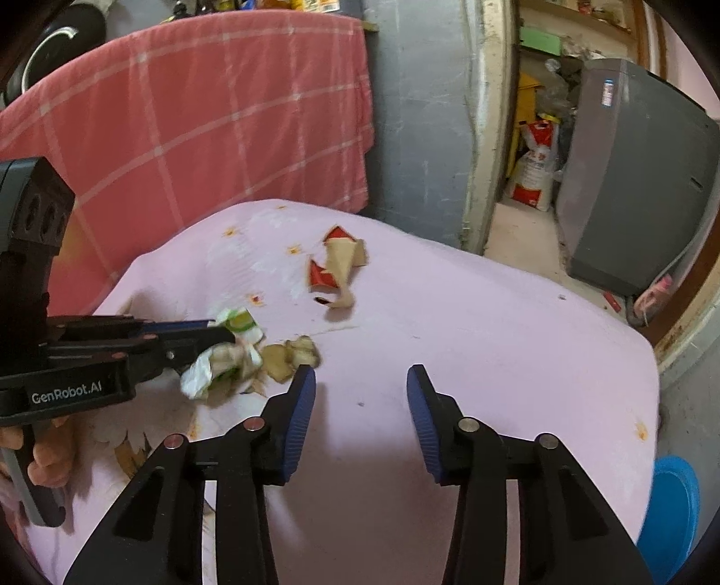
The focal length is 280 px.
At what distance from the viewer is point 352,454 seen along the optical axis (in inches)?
4.14

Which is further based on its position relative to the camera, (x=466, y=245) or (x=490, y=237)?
(x=490, y=237)

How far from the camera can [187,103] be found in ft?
0.61

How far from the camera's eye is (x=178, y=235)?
0.825 feet

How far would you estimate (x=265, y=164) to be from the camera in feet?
1.06

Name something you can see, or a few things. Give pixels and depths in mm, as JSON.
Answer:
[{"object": "torn red carton", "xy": [333, 265], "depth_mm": 167}, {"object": "pink cloth-covered table", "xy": [495, 324], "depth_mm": 146}]

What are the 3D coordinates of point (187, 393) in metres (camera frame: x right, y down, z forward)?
(-0.087, 0.047, 0.116)

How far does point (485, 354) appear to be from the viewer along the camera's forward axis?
0.13 metres

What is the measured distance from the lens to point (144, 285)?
180 mm

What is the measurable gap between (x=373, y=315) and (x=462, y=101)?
0.49 m

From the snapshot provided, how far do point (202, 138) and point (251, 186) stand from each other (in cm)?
10.3

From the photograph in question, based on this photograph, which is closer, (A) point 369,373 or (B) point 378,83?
(A) point 369,373

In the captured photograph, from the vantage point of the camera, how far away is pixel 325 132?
37.9 centimetres

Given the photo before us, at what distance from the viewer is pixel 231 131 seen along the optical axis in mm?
253

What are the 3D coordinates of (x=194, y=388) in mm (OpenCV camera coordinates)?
(-81, 44, 115)

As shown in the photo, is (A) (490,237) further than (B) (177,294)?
Yes

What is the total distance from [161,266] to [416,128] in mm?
518

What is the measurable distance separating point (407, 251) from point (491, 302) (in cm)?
7.2
